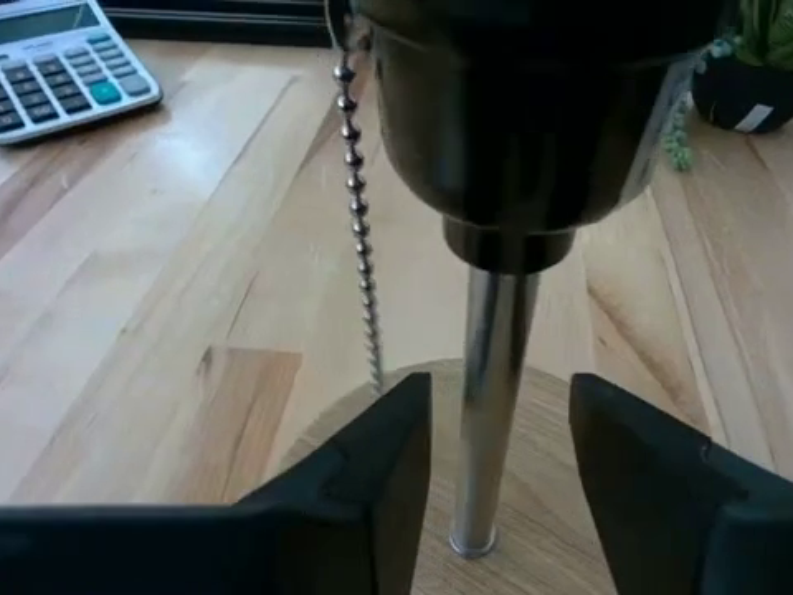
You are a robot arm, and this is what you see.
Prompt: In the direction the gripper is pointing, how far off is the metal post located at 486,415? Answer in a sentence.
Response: The gripper's remaining advance to be level with the metal post located at 486,415 is 6 mm.

